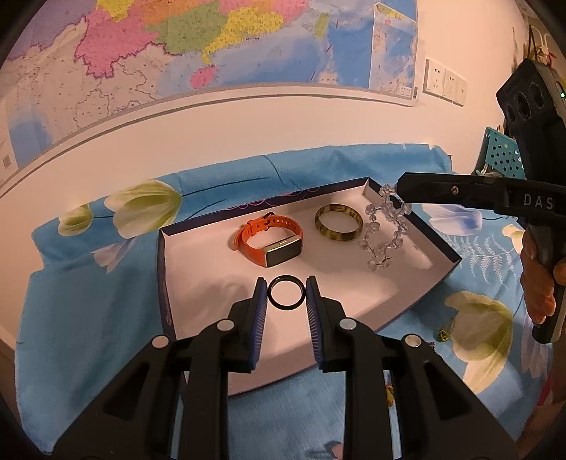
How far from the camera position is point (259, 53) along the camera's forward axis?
22.3 centimetres

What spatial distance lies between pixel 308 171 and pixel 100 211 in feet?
1.116

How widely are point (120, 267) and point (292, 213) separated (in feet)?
0.754

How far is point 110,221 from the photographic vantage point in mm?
254

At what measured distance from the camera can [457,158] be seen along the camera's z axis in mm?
565

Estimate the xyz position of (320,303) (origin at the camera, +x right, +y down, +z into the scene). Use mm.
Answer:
(16, 34, 94)

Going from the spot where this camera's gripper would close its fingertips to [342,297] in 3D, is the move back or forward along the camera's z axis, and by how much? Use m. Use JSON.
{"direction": "forward", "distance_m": 0.064}

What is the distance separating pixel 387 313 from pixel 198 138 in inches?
12.42

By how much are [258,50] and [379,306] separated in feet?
1.118

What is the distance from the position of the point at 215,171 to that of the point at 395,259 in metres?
0.267

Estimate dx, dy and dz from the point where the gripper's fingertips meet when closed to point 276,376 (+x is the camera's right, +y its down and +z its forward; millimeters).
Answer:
(-7, 79, 9)

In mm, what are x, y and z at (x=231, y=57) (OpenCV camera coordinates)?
(-70, -222, 214)

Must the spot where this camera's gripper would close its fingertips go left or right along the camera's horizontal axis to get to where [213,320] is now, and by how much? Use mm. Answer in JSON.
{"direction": "left", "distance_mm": 63}

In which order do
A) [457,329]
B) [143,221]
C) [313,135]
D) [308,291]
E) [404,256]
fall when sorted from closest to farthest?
1. [308,291]
2. [457,329]
3. [404,256]
4. [143,221]
5. [313,135]

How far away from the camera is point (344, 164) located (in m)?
0.367

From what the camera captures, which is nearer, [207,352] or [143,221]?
[207,352]

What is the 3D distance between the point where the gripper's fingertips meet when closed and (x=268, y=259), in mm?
82

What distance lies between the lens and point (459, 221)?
285 millimetres

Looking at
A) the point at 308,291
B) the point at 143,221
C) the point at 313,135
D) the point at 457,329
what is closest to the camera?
the point at 308,291

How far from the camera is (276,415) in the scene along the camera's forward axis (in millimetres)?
116

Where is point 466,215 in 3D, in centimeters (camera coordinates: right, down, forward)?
(33.2, -2.3, 29.6)

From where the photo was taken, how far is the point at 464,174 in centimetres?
65.7

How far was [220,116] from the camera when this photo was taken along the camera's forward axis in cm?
26.5

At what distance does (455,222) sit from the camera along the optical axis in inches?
11.11

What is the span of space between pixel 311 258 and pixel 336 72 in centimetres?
29.0

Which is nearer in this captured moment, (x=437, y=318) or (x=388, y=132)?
(x=437, y=318)

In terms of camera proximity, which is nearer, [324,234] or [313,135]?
[324,234]
